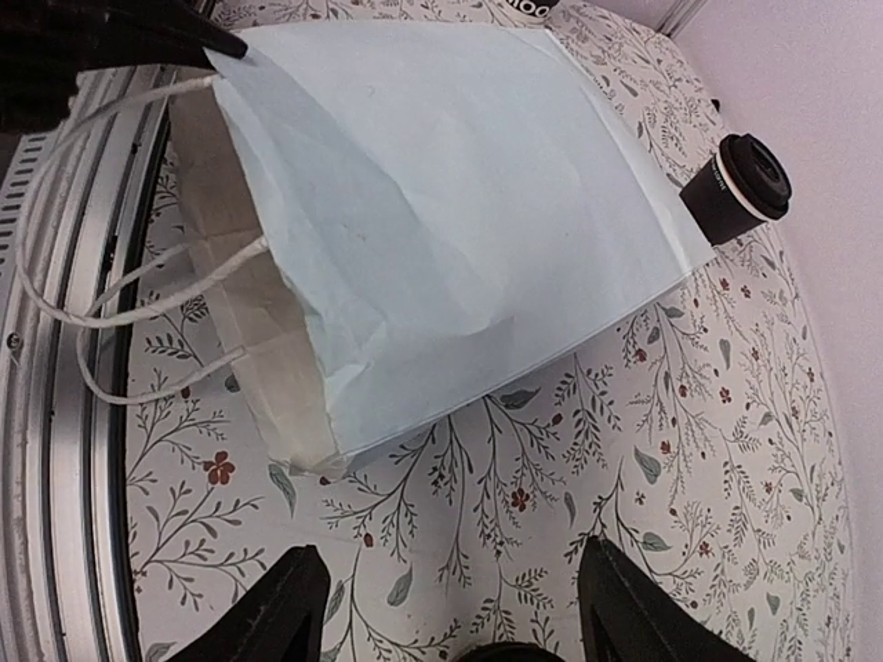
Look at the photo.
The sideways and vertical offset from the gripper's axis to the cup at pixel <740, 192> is 25.1 cm to the right and 4.9 cm up.
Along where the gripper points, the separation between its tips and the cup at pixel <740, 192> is 28.7 cm.
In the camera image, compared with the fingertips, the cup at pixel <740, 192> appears higher.
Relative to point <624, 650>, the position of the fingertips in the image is higher.
